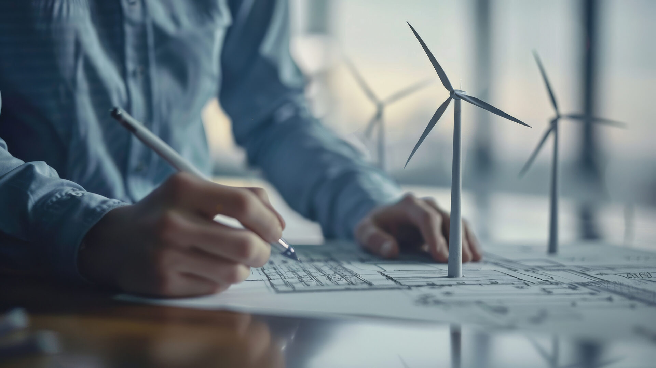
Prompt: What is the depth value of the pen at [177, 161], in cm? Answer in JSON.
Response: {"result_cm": 38.2}

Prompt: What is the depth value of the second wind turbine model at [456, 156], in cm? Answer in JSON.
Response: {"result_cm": 39.3}

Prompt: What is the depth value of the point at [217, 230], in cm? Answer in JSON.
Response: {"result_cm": 34.0}

